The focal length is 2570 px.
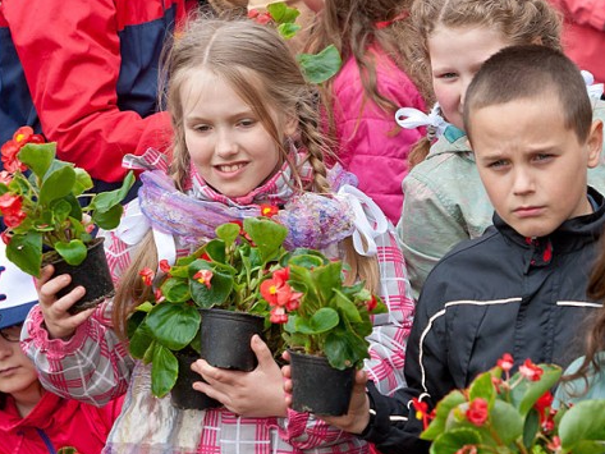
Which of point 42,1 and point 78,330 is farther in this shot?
point 42,1

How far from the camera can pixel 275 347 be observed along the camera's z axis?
6.13m

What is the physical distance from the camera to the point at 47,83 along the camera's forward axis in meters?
8.03

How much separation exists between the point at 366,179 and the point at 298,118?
97 centimetres

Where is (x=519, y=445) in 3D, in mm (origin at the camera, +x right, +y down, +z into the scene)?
(387, 389, 4576)

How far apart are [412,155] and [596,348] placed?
2.43 m

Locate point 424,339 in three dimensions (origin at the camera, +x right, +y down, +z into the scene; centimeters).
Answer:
(28, 26, 596)

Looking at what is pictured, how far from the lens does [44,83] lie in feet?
26.5

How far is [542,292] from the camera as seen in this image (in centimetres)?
567

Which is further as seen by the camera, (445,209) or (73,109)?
(73,109)

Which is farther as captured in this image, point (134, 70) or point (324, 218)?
point (134, 70)

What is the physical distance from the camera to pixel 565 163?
5.58m

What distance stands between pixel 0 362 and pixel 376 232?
1570 mm

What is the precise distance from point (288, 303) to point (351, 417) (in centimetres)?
45

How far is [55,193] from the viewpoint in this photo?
19.6 ft

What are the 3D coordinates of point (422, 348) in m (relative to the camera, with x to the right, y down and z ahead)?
(0.28, 0.28, 5.98)

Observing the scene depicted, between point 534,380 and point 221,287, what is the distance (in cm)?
138

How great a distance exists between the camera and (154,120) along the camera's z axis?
8.04m

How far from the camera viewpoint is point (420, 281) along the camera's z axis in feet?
23.5

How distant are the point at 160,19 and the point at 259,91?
184 cm

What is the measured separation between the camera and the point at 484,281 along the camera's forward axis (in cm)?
582
